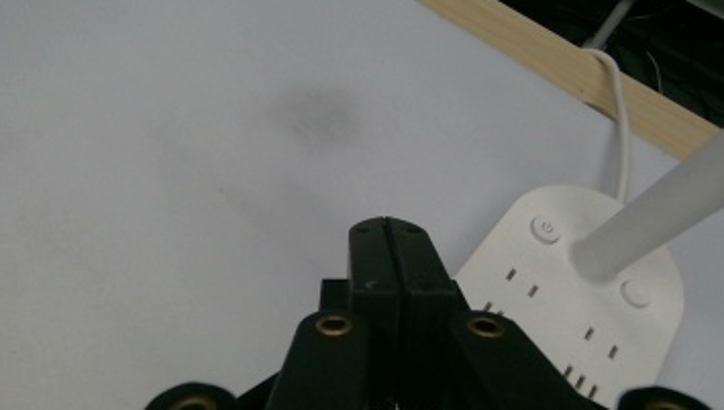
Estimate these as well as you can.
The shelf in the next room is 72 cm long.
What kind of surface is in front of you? A plain, pale tabletop
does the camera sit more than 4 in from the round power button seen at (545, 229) Yes
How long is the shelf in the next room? The shelf in the next room is 72 cm long.
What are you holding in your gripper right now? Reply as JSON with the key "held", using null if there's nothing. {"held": null}
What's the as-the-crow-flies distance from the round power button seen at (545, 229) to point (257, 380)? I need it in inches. 6.6
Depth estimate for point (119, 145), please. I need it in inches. 10.4
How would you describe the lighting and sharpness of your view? Dim and slightly soft
